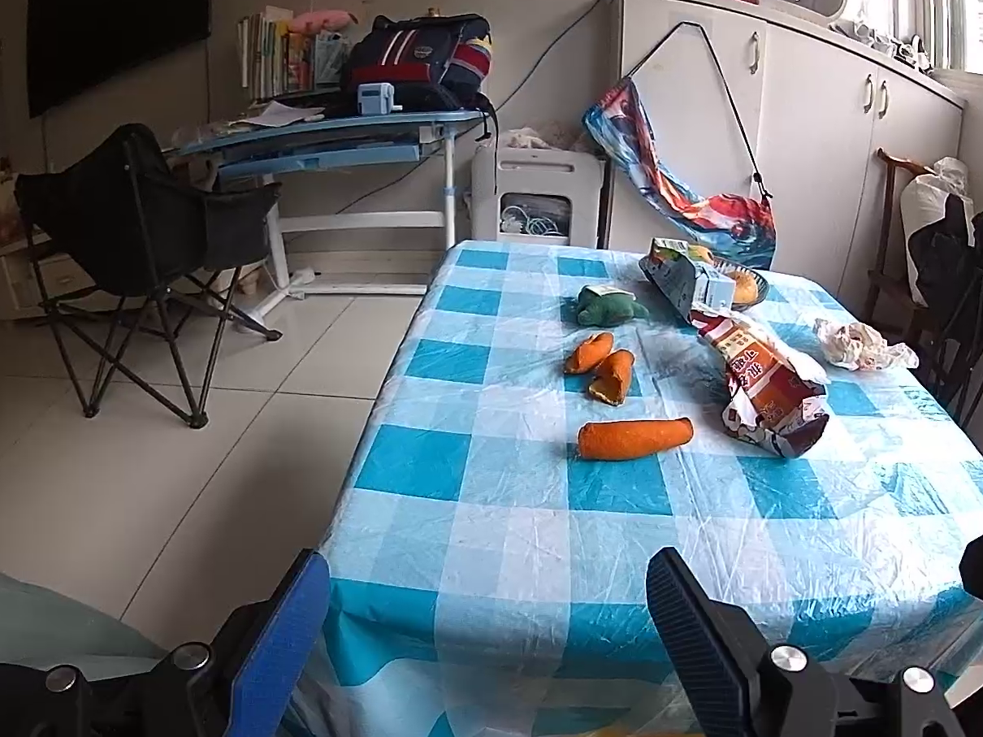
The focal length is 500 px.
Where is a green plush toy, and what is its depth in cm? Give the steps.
Position in the image: (603, 305)
Edges: (575, 305), (643, 305)
Apparent span = 643 - 575 = 68 px
Real span ≈ 5.9 cm
Distance from the camera = focal length * real span / apparent span = 500 * 5.9 / 68 = 43.4 cm
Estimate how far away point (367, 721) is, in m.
0.21
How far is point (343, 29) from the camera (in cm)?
115.6
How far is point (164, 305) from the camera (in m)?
0.81
